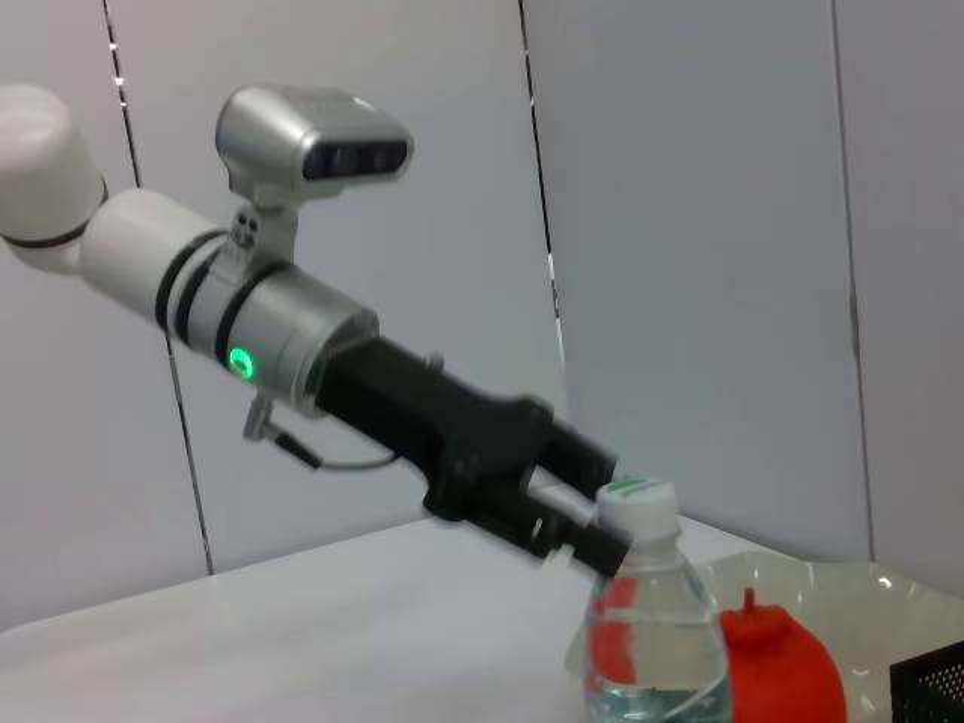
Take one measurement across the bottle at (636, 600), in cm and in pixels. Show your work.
Real size ≈ 4.9 cm
Edge pixels: (591, 600), (713, 600)
Apparent size = 713 - 591 = 122 px
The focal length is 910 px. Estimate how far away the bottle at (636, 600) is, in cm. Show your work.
Depth = focal length · real size / apparent size = 910 · 4.9 / 122 = 36.5 cm
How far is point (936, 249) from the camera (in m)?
0.582
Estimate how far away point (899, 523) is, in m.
0.649
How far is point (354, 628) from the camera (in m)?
0.706
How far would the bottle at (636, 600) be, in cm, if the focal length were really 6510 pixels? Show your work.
Depth = focal length · real size / apparent size = 6510 · 4.9 / 122 = 261.5 cm
